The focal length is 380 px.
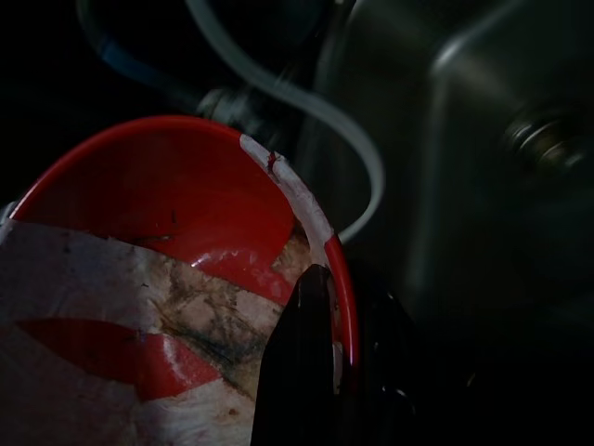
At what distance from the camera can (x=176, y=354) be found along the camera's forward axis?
0.481 ft

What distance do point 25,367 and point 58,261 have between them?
4.0 centimetres

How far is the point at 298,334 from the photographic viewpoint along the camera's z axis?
0.244ft

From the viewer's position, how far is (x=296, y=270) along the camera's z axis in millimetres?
130

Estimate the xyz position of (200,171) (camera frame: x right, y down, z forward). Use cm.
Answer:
(-3.3, -1.7, 12.8)

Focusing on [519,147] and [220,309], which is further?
[519,147]

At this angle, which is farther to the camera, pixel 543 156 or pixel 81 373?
pixel 543 156

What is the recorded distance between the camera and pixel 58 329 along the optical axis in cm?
14.2

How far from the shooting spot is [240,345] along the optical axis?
0.459 feet

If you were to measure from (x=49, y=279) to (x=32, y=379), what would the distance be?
0.036 metres

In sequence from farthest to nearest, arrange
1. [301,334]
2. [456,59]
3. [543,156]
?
[456,59] > [543,156] > [301,334]

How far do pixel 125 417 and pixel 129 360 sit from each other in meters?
0.021

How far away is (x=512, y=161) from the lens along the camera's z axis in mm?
475

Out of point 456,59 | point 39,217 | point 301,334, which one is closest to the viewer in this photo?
point 301,334

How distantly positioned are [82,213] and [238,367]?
3.19 inches

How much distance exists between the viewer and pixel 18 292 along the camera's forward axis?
0.134 meters

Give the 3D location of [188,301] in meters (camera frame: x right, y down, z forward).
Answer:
(-0.045, 0.033, 0.154)

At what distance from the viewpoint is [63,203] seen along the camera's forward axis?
0.432 feet

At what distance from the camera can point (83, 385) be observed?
14.2cm

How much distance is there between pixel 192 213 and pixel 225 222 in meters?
0.014

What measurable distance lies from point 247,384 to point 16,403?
0.276ft

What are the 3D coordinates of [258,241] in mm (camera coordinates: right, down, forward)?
(-15, 7, 141)

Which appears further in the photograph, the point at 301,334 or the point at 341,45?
the point at 341,45
